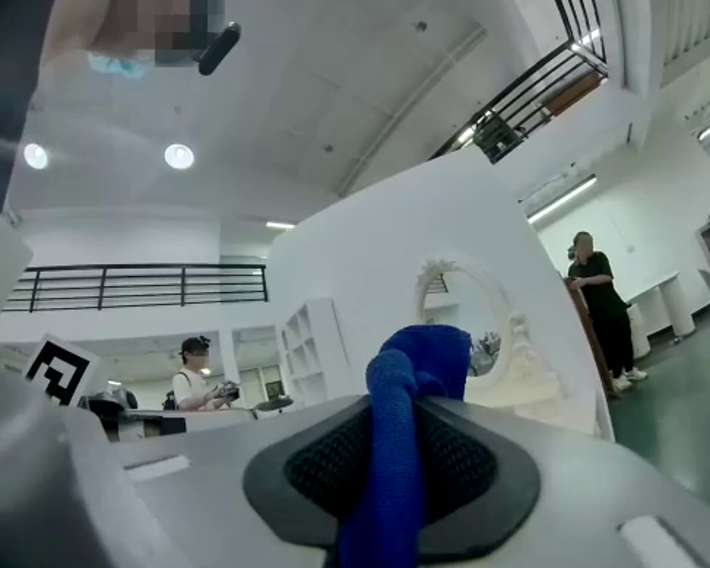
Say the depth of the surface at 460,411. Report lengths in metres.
About 0.077 m
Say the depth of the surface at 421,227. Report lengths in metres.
About 1.220 m
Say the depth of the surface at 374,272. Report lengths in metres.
About 1.574 m
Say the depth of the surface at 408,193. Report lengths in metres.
About 1.306 m
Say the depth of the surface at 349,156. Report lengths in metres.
About 4.849 m
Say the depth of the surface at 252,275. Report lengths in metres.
About 4.211 m
